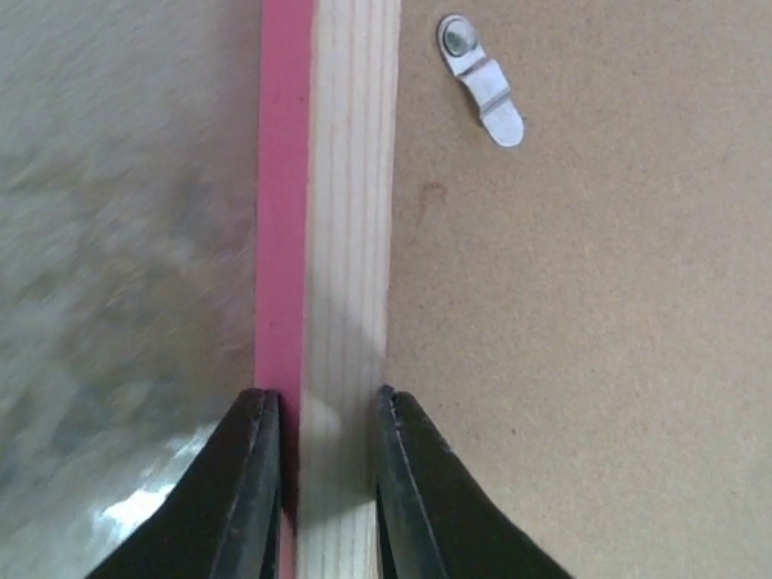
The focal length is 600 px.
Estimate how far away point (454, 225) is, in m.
0.12
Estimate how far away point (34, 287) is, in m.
0.09
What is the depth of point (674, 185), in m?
0.14
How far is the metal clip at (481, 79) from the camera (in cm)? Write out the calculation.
Actual size ≈ 2.9 cm
Opposite edges: (445, 17), (519, 142)
Size in pixels = √((519 − 445)² + (142 − 17)²) = 145 px
Distance = focal length × actual size ÷ size in pixels = 600 × 2.9 ÷ 145 = 12.0 cm
